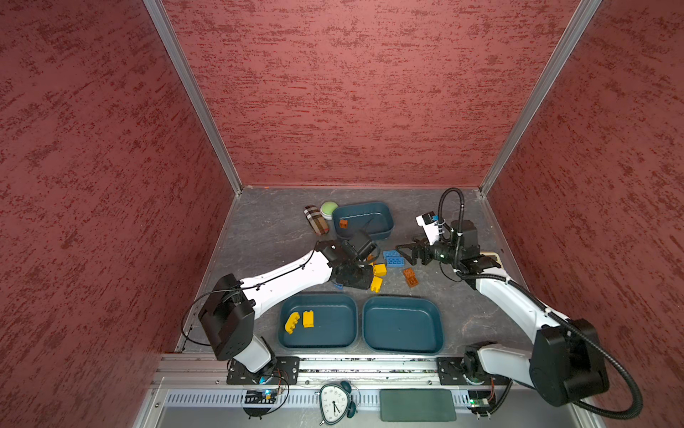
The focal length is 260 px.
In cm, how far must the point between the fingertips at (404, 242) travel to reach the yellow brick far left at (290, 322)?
44.0
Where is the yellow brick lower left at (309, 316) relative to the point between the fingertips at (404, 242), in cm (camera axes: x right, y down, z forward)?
-30.8, 23.8, -0.5
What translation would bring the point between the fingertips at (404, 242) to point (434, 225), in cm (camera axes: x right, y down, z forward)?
6.8, -6.0, -9.2
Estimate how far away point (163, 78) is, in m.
0.780
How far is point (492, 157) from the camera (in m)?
1.157
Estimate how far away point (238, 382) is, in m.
0.727
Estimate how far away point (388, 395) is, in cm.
70.8
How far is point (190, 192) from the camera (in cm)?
91.6
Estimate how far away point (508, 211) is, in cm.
111.8
